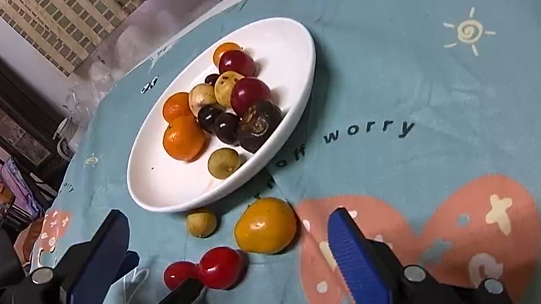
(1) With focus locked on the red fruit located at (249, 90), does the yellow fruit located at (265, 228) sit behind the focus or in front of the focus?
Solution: in front of the focus
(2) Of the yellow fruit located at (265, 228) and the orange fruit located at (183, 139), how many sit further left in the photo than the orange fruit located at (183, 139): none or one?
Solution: none
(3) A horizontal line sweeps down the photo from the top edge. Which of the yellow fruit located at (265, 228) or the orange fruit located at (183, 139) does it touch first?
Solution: the orange fruit
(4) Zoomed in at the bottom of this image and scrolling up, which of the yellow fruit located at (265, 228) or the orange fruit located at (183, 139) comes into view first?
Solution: the yellow fruit
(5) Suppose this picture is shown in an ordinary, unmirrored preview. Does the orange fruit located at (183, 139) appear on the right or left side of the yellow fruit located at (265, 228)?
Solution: left
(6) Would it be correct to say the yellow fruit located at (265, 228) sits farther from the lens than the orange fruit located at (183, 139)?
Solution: no
